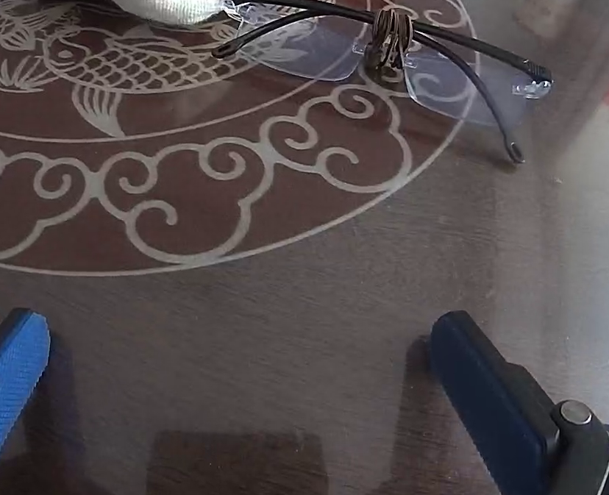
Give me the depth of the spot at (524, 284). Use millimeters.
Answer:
138 millimeters
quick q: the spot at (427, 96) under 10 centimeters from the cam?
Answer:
no
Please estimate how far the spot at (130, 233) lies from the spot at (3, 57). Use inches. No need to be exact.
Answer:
5 inches
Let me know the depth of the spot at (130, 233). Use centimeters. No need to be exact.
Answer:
13 centimeters
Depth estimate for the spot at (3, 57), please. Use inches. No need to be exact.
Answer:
6 inches
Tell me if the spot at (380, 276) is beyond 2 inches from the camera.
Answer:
yes
